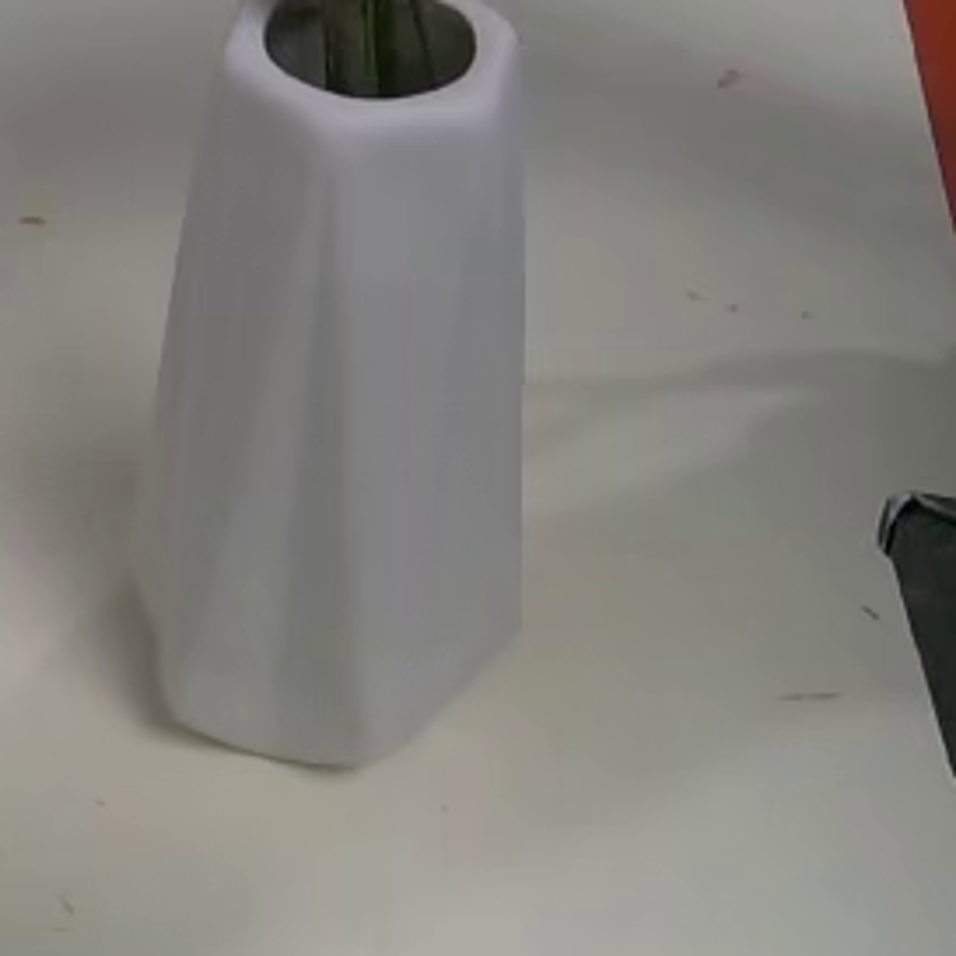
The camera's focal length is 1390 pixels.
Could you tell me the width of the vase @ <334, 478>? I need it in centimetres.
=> That'd be about 6.0 cm.
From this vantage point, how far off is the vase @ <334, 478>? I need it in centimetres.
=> It's 22.8 cm away.
